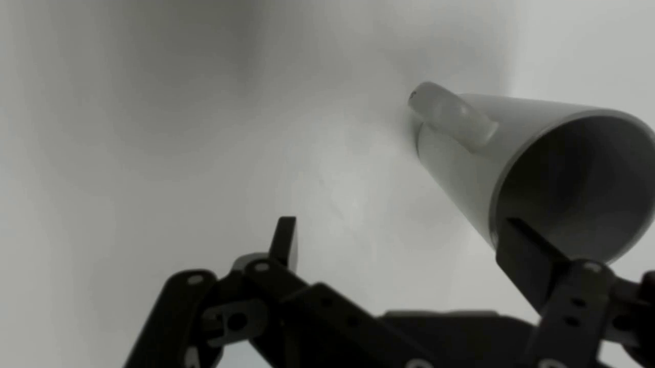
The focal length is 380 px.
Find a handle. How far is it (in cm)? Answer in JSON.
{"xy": [444, 111], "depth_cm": 17.4}
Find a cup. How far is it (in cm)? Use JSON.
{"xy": [546, 162], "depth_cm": 23.3}
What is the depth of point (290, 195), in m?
0.286
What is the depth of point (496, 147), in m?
0.169
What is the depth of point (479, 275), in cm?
33.1
